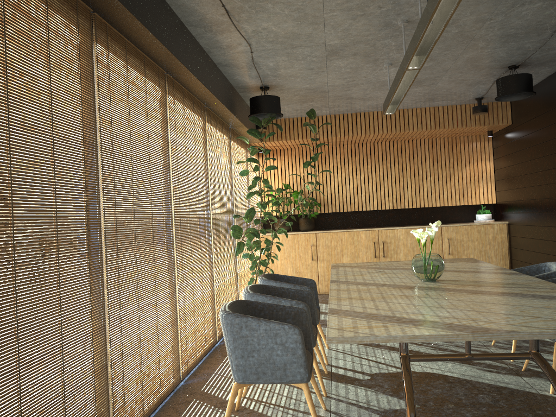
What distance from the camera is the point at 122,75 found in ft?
12.3

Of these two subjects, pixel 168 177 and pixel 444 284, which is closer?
pixel 444 284

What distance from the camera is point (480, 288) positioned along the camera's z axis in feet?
12.7

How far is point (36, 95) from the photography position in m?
2.63

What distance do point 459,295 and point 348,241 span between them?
6.04 m

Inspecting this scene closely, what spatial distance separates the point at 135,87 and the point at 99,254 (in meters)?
1.51

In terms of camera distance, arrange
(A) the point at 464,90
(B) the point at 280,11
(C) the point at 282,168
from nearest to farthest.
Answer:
(B) the point at 280,11
(A) the point at 464,90
(C) the point at 282,168

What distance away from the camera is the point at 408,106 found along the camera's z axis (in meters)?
8.80

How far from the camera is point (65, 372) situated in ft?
9.11

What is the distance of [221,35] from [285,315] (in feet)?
9.60

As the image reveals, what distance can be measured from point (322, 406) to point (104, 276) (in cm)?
202

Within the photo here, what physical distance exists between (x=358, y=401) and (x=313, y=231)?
6102 mm

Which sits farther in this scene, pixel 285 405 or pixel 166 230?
pixel 166 230

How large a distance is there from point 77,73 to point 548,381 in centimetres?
454

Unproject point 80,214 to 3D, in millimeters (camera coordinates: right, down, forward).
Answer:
(-1237, 36, 3010)

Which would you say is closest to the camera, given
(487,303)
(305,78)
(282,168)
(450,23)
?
(487,303)

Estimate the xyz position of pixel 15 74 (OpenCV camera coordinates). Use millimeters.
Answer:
(-1346, -689, 2469)

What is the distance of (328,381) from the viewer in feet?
15.0

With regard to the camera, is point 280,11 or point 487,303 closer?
point 487,303

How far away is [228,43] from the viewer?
5203mm

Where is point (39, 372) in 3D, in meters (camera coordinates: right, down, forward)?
(-1.25, 0.86, 2.52)

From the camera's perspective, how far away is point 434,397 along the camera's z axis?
4.06 metres

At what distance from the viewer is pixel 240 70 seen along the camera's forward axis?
6191mm
